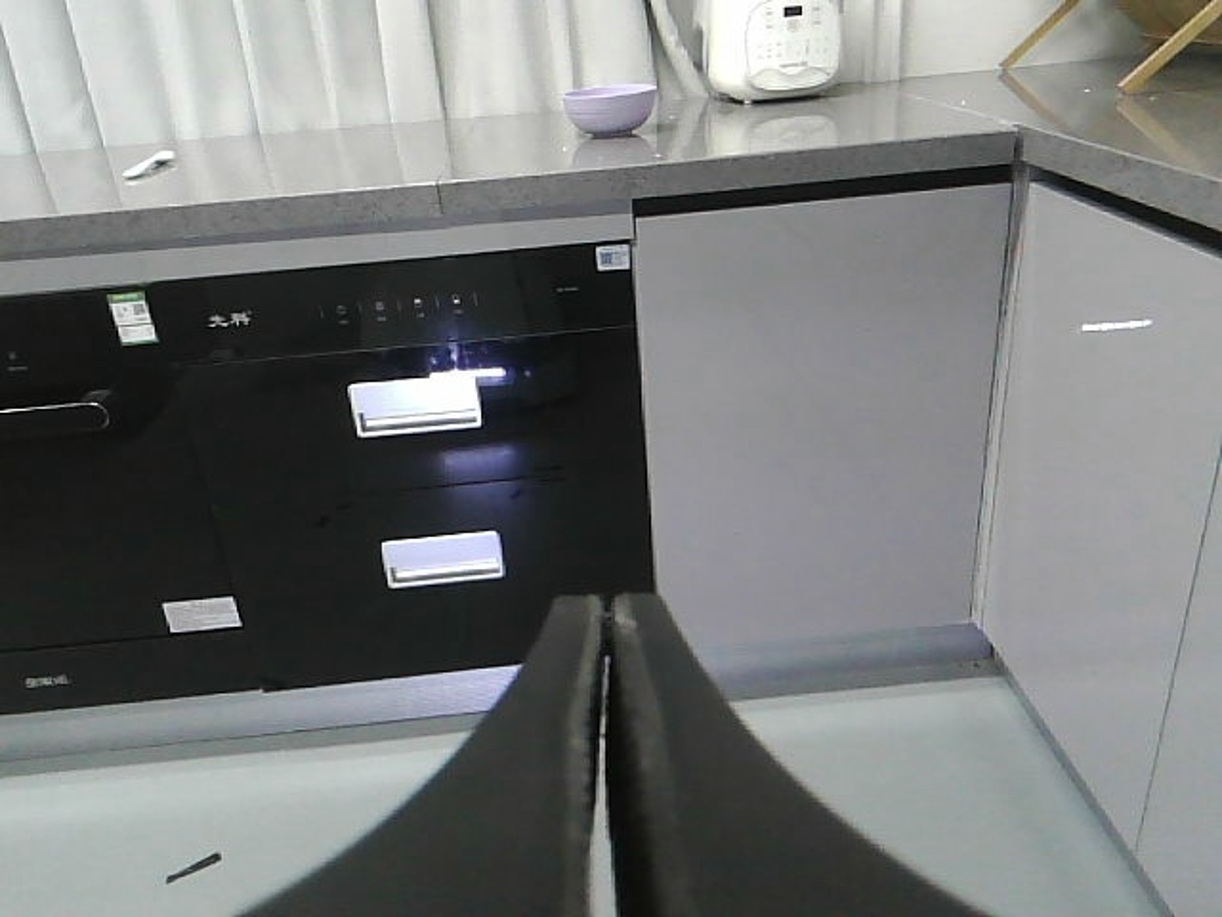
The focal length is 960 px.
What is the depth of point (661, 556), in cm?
137.2
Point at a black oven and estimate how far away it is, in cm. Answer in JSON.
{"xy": [363, 469], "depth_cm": 128.8}
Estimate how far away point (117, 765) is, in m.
1.474
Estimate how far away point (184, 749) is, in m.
1.487
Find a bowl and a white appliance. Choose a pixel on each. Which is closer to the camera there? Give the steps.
Bowl: pixel (617, 109), depth ~ 129.2 cm
White appliance: pixel (770, 48), depth ~ 147.6 cm
Depths: 129.2 < 147.6
Closer: bowl
